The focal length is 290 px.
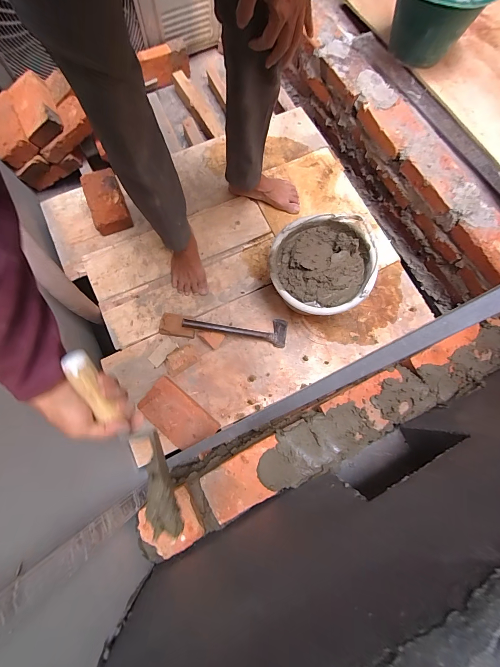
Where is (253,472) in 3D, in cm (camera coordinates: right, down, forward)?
(0.5, 28.6, 60.5)

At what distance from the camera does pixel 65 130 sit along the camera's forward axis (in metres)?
0.828

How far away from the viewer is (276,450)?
2.027 ft

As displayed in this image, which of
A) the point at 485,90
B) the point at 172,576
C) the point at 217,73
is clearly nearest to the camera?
the point at 172,576

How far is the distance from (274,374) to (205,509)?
1.139ft

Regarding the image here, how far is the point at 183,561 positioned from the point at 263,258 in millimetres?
737

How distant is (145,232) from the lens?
34.37 inches

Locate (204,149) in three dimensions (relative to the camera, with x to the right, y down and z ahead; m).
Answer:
(-0.150, -0.598, 0.948)

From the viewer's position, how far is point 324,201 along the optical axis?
2.980 ft

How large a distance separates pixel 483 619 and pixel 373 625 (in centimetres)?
7.8

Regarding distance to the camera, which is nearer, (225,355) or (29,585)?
(29,585)

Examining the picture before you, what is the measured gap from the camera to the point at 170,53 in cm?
100.1

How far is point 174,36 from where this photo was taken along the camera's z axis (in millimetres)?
990

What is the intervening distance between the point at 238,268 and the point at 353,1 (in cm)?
98.9

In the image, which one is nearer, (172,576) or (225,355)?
(172,576)

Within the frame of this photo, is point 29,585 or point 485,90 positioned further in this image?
point 485,90

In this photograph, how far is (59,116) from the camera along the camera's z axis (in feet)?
2.685

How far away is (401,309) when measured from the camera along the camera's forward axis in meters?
0.842

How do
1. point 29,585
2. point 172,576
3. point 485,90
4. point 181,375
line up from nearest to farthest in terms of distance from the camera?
1. point 29,585
2. point 172,576
3. point 181,375
4. point 485,90

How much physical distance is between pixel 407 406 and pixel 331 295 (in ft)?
0.946

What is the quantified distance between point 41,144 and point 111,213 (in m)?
0.289

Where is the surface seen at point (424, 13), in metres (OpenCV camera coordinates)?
(0.450, -0.825, 0.766)

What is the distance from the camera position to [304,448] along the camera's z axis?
24.22 inches
